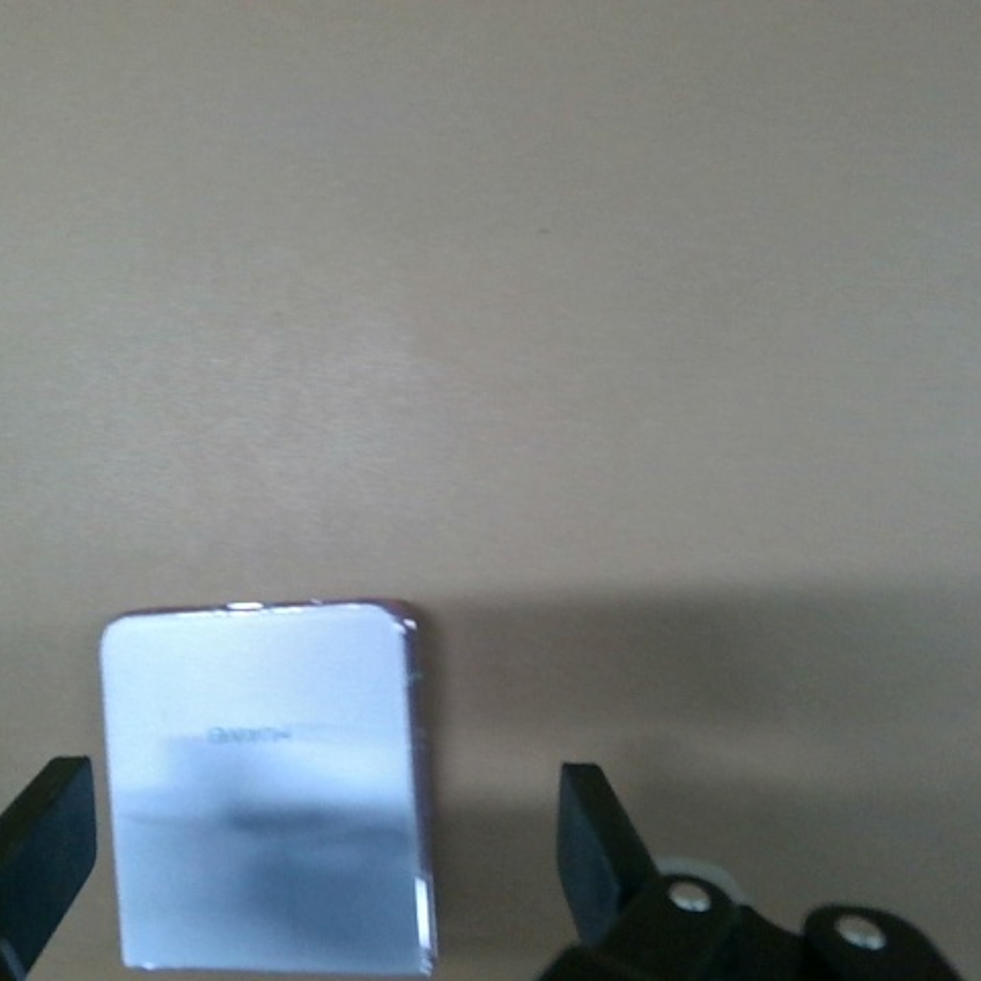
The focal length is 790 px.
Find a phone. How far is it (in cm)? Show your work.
Location: (266, 736)
Opposite edges: (111, 802), (423, 783)
Apparent span = sqrt((423 - 111)**2 + (802 - 783)**2) = 313 px
Physical span ~ 7.2 cm
Depth = focal length * physical span / apparent span = 790 * 7.2 / 313 = 18.2 cm
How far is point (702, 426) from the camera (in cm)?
18.3
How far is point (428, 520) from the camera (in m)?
0.191
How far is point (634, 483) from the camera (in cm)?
18.5
